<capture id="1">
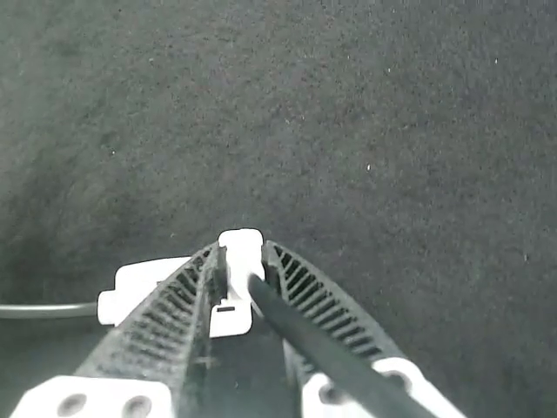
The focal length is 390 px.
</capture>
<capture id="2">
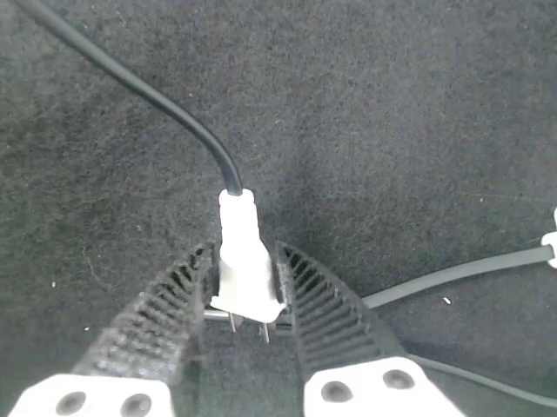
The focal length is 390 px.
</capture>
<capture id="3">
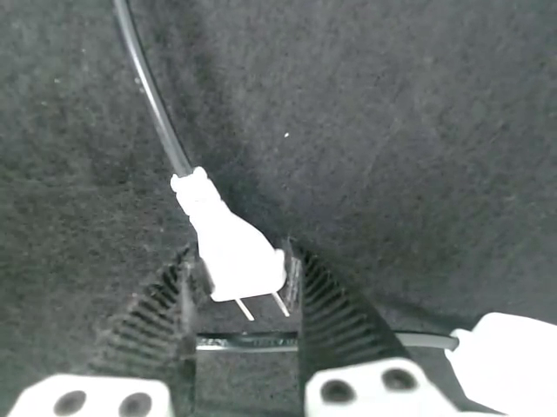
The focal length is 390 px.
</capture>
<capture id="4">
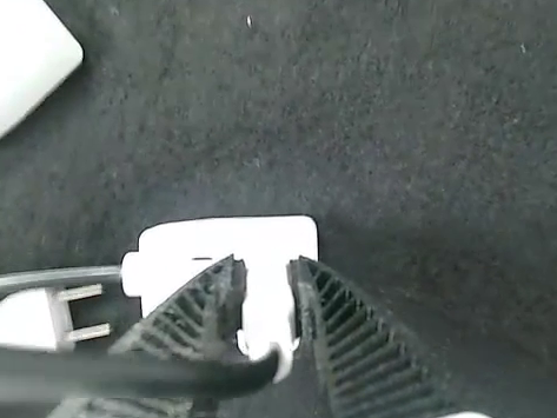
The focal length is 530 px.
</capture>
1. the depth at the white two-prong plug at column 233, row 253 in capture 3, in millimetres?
I'd estimate 117 mm.
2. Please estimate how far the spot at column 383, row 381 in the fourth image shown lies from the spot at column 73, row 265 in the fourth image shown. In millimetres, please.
~114 mm
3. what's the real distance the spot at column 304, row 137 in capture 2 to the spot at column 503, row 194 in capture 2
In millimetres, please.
It comes to 72 mm.
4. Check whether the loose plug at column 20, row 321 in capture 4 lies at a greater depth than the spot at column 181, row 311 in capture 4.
yes
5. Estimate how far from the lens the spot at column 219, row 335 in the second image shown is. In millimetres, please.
It's roughly 144 mm from the lens.
